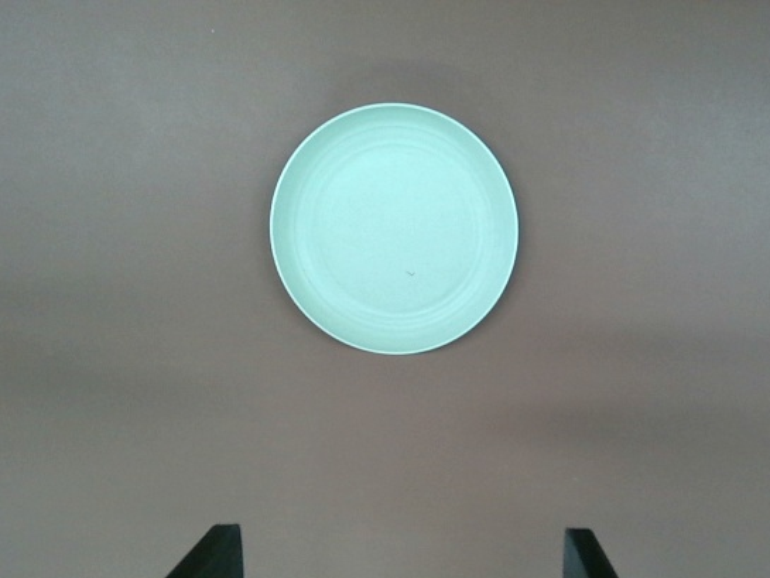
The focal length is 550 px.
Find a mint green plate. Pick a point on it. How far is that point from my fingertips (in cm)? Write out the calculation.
Where the fingertips would meet: at (408, 540), depth ~ 16.4 cm
Mint green plate: at (394, 233), depth ~ 51.8 cm
Ahead = object depth - fingertip depth = 51.8 - 16.4 = 35.4 cm
Right of the fingertips ~ -3.6 cm
Down from the fingertips ~ -16.1 cm
Total distance = sqrt(ahead**2 + right**2 + down**2) = sqrt(35.4**2 + (-3.6)**2 + (-16.1)**2) = 39.1 cm
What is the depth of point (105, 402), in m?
0.558
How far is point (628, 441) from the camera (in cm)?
58.0
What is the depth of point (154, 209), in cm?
51.3
